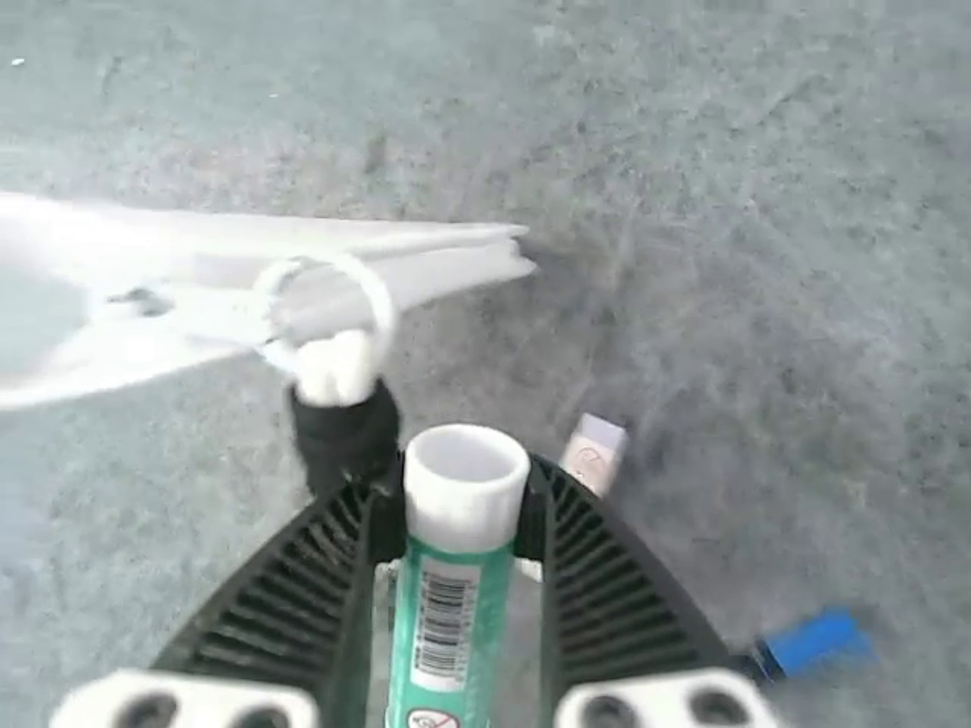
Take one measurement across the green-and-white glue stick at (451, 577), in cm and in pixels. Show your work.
Physical span ≈ 2.0 cm
Opposite edges: (399, 574), (508, 582)
Span in pixels = √((508 − 399)² + (582 − 574)²) = 109 px
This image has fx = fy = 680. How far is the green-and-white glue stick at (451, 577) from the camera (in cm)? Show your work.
Depth = focal length × physical span ÷ span in pixels = 680 × 2.0 ÷ 109 = 12.5 cm
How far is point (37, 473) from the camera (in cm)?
40.2
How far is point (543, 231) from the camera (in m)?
0.320
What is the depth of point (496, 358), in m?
0.292
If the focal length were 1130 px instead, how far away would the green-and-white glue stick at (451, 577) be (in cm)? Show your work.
Depth = focal length × physical span ÷ span in pixels = 1130 × 2.0 ÷ 109 = 20.7 cm
